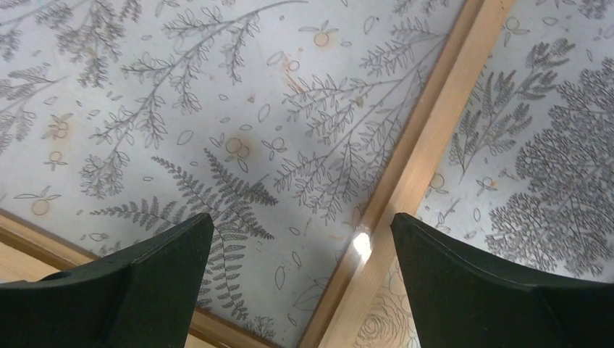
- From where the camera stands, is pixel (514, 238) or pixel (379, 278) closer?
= pixel (379, 278)
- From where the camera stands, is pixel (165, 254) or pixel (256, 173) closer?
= pixel (165, 254)
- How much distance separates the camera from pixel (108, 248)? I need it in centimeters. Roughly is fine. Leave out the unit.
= 16
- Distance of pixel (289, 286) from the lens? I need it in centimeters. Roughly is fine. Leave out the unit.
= 17
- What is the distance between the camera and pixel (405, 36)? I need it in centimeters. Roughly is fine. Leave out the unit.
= 18
